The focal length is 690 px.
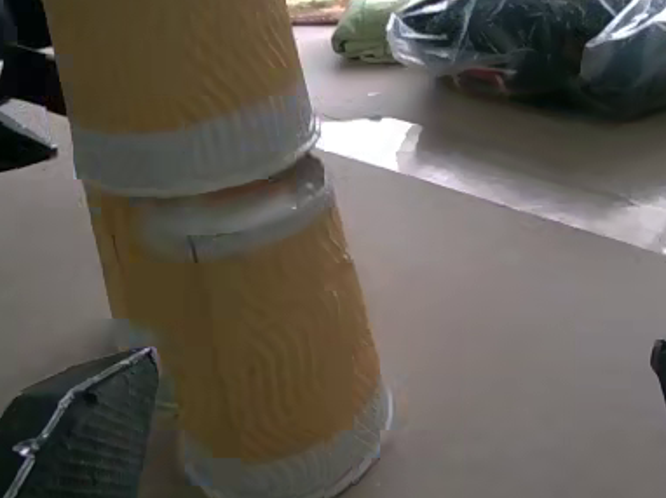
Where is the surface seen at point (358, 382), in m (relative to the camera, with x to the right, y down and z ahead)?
(0.007, 0.037, 0.192)

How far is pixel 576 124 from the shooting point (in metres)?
0.41

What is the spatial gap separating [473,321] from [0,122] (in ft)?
0.63

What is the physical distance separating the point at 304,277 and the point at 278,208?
19 mm

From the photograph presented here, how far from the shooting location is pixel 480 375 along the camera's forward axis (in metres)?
0.22

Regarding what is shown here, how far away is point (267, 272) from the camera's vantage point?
16.7cm

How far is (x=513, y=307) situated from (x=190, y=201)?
13.8 centimetres

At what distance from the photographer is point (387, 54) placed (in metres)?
0.55

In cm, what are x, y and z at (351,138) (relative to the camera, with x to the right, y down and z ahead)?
(1.1, -6.8, 43.2)

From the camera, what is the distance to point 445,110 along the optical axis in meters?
0.45

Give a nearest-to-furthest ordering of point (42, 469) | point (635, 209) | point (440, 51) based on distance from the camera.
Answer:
point (42, 469) < point (635, 209) < point (440, 51)

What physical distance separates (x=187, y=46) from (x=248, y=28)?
1.4 cm

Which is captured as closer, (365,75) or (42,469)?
(42,469)

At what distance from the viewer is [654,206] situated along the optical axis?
0.31m

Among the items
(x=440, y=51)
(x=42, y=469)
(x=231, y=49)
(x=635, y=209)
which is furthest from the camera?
(x=440, y=51)

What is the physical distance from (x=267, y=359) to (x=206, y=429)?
1.14 inches

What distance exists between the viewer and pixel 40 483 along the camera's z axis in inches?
2.59

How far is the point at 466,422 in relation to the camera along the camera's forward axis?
20.4cm

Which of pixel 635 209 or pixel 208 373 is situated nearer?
pixel 208 373

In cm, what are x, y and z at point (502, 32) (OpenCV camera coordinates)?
(10.2, -13.0, 42.2)

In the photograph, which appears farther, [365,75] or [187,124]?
[365,75]

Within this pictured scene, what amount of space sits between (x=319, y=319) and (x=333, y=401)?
2.5 centimetres

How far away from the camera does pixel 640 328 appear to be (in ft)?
0.76
